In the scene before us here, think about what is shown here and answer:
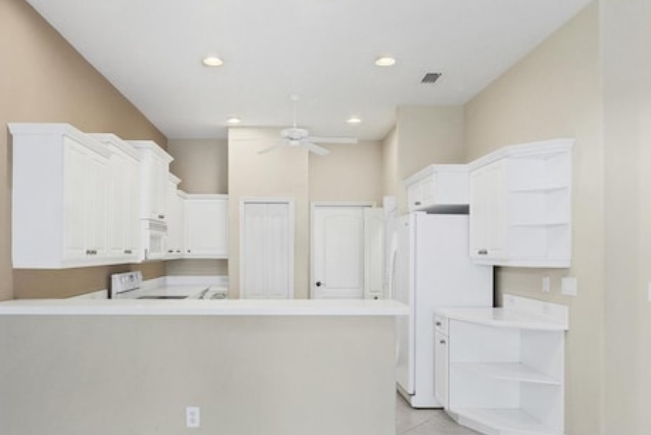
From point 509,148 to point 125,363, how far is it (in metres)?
3.13

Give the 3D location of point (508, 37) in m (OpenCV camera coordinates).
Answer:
(1.39, -1.37, 3.74)

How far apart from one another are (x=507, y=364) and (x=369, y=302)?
6.27 feet

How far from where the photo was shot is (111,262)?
3247mm

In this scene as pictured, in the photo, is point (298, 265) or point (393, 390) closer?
point (393, 390)

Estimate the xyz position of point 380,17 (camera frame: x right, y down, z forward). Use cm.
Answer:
(37, -139, 330)

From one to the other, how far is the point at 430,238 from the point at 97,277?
10.2 feet

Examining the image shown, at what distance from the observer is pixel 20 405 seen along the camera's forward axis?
8.15 feet

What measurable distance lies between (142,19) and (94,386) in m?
2.49

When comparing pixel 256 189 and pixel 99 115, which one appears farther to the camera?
pixel 256 189

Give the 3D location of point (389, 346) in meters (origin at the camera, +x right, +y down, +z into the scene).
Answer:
(0.37, 0.78, 2.74)

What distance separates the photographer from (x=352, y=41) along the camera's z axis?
365 cm

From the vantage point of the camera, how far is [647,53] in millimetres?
3200

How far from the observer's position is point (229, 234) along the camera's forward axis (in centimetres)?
589

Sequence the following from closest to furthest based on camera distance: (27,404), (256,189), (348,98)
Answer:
(27,404) < (348,98) < (256,189)

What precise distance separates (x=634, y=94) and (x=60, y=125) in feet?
11.8

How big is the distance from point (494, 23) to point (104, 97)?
3.34 metres

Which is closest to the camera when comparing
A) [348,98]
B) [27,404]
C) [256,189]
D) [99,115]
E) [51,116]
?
[27,404]

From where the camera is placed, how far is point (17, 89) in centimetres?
275

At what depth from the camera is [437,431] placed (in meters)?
3.74

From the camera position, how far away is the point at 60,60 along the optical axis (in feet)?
10.9

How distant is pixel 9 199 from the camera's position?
101 inches
